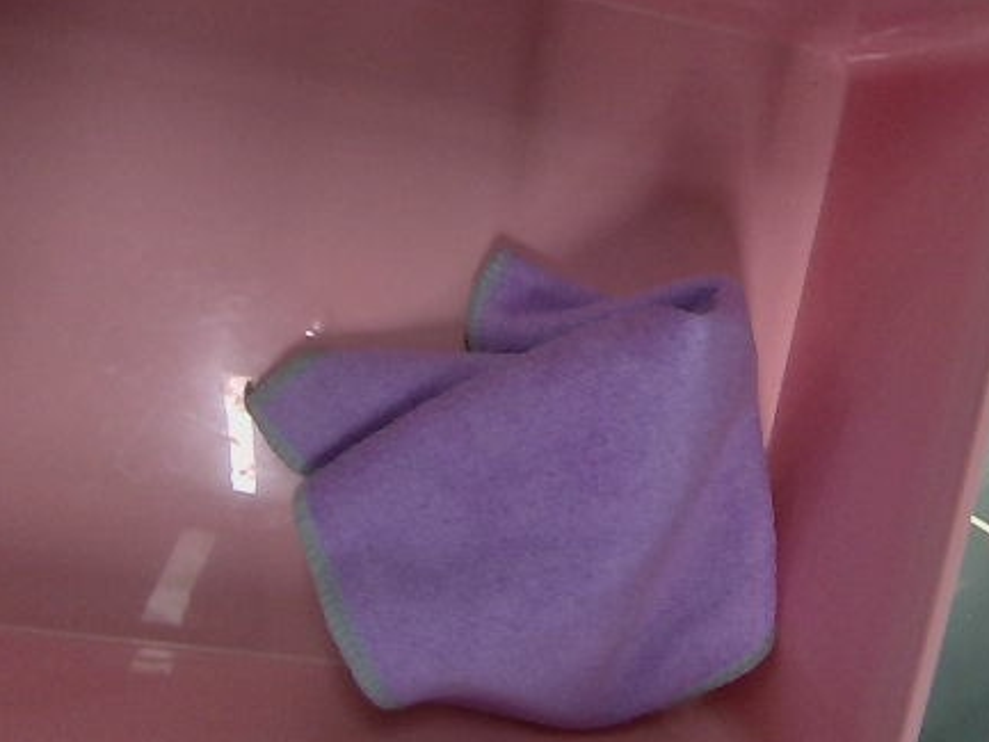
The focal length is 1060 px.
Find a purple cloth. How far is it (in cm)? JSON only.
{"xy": [540, 523], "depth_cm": 29.1}
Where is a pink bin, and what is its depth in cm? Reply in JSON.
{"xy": [208, 71], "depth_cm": 30.6}
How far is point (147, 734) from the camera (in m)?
0.289
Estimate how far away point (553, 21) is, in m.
0.320
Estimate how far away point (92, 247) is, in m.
0.307
